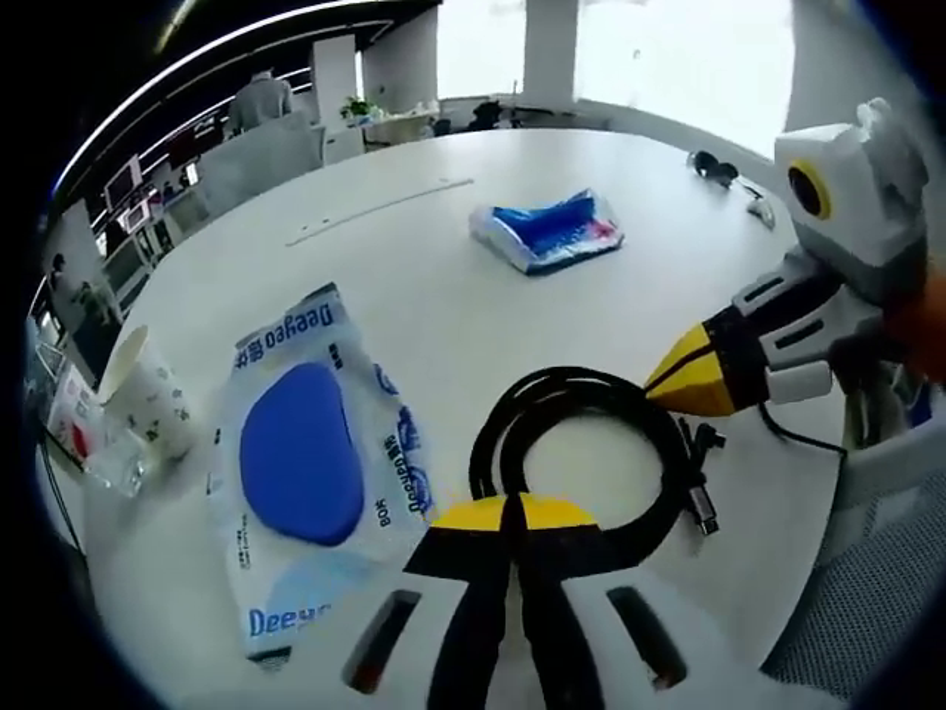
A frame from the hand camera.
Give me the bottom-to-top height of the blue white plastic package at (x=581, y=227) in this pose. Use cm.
3.6cm
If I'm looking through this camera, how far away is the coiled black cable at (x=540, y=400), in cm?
16.2cm
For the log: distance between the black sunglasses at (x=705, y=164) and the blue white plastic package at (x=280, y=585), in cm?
120.3cm
